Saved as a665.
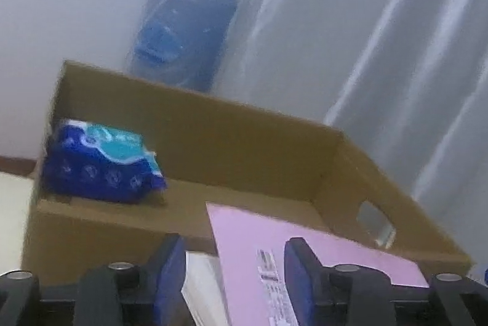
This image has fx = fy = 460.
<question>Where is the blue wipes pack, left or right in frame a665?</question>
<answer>Left.</answer>
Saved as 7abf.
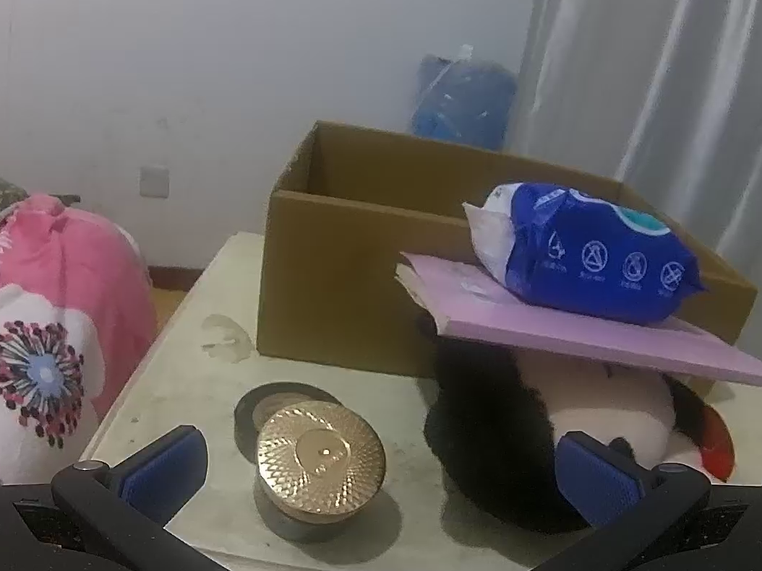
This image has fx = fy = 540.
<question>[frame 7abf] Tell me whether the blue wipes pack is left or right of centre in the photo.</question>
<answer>Right.</answer>
